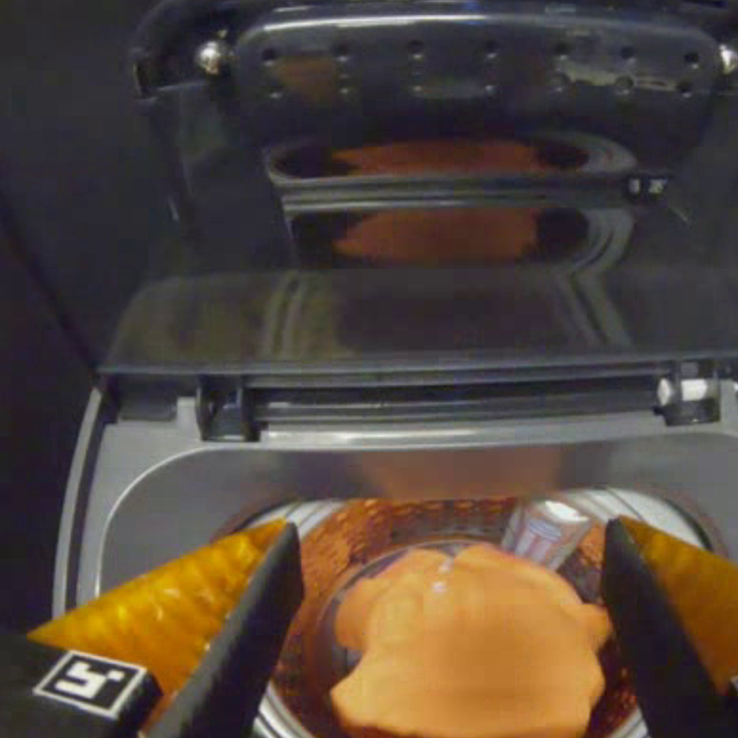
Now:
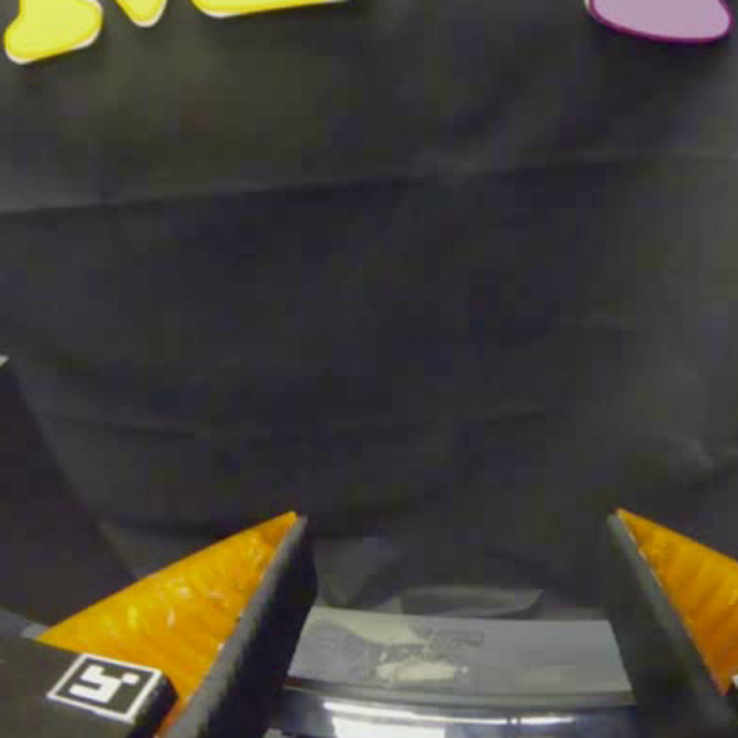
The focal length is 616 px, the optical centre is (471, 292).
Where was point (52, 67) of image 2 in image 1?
out of view
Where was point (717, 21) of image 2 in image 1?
out of view
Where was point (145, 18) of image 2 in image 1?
out of view
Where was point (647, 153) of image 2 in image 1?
out of view
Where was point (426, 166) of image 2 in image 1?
out of view
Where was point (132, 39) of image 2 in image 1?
out of view
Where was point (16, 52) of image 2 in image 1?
out of view
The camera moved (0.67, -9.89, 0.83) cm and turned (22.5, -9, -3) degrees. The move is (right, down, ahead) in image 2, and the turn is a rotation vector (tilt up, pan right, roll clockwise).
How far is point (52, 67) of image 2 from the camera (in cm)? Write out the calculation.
In image 1: out of view, so can't triangulate
Depth by eye ≈ 44.2 cm
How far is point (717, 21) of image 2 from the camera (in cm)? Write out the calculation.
In image 1: out of view, so can't triangulate
Depth by eye ≈ 45.8 cm
